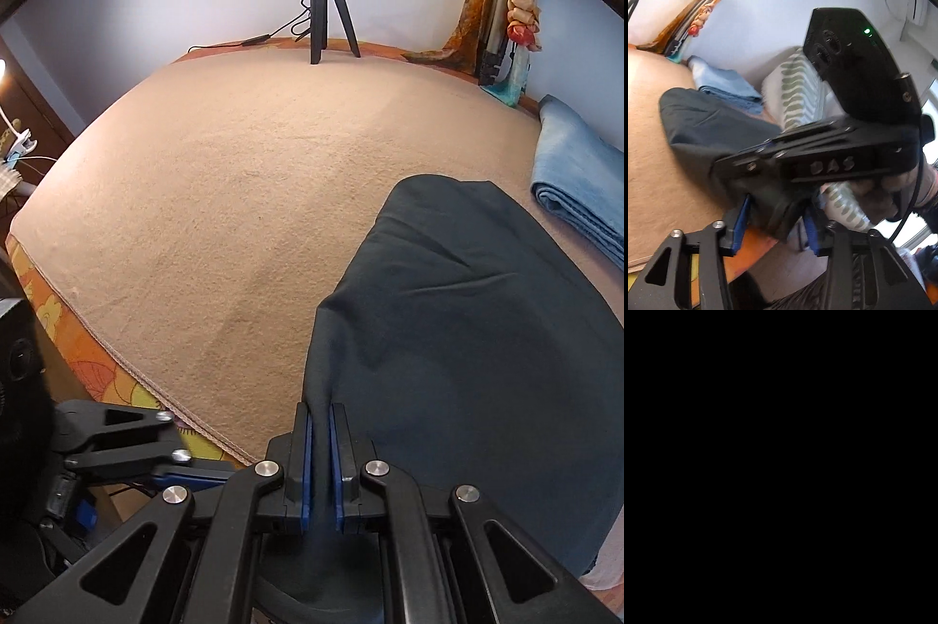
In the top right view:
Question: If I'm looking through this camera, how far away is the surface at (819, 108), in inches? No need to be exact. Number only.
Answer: 36

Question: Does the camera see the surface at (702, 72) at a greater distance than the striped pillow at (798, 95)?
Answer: no

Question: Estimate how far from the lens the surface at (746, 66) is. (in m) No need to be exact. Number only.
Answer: 0.54

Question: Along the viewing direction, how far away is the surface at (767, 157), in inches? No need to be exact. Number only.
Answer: 4

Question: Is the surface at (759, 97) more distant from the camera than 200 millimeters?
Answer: yes

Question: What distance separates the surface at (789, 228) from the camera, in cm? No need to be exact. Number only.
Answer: 10

